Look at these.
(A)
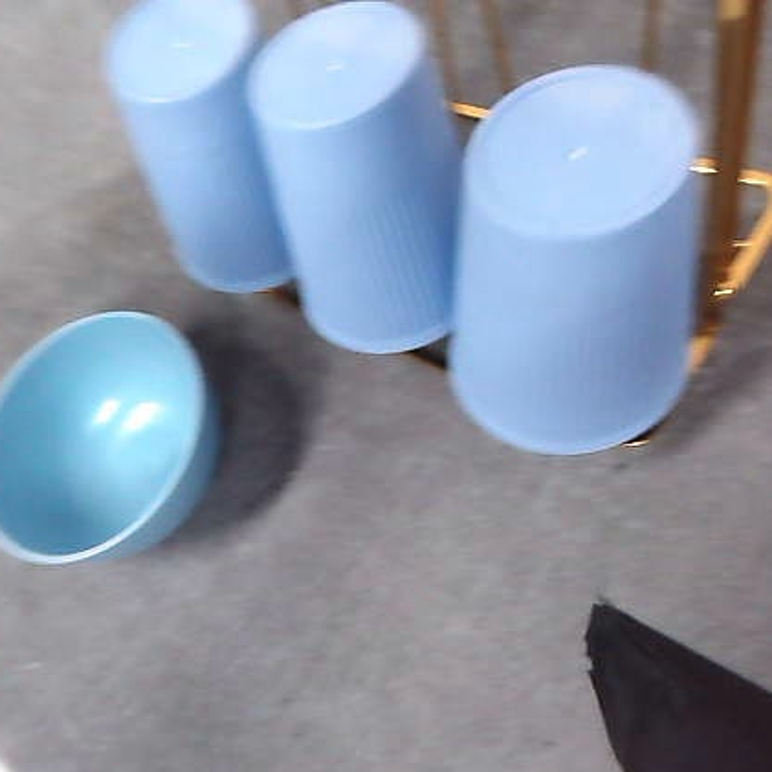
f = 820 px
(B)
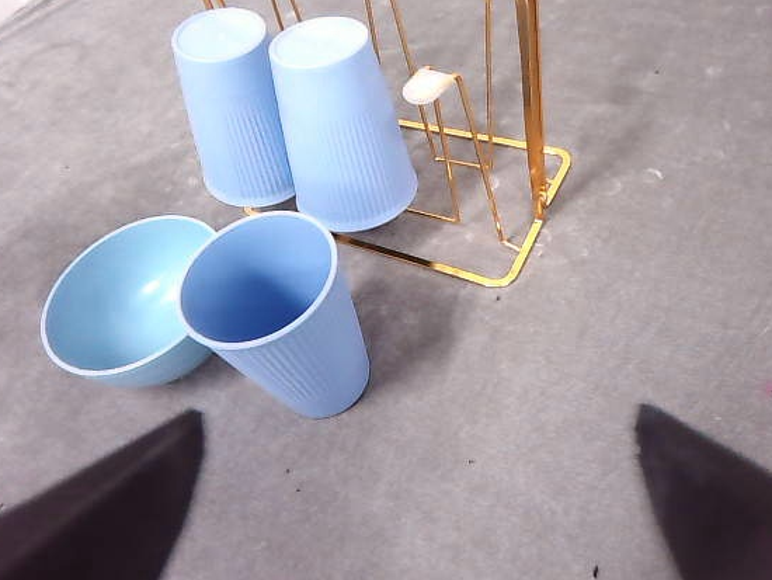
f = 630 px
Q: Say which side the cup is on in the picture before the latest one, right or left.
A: Right.
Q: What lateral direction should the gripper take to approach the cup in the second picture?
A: Left.
